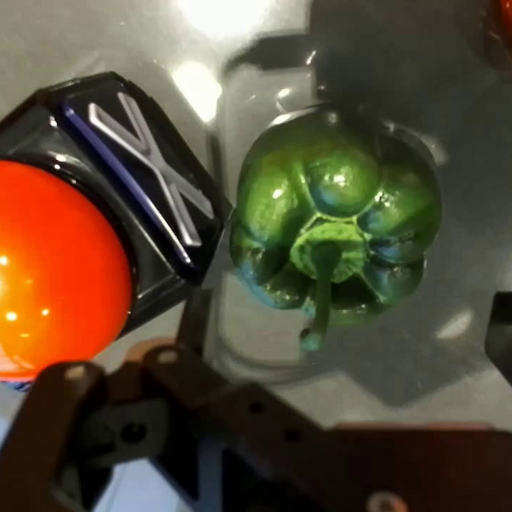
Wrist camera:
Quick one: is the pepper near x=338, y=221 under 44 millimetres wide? nope
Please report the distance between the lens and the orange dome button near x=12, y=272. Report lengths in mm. 181
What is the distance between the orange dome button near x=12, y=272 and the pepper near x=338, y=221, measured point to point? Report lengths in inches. 4.6
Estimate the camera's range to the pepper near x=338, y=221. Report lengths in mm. 196
